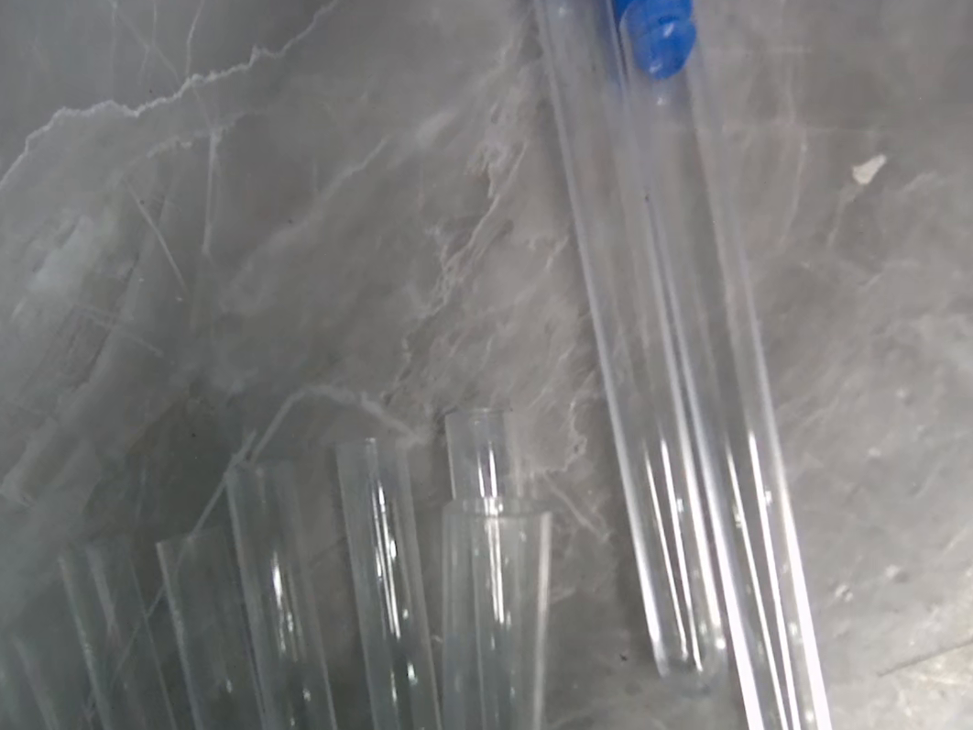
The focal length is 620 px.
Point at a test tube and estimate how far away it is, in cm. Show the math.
Position in the image: (676, 148)
Opposite edges: (685, 391), (767, 376)
Size in pixels = √((767 − 685)² + (391 − 376)²) = 83 px
Actual size ≈ 1.6 cm
Depth = focal length × actual size ÷ size in pixels = 620 × 1.6 ÷ 83 = 12.0 cm
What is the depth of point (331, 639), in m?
0.147
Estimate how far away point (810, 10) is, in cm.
12.1
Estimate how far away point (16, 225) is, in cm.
17.2
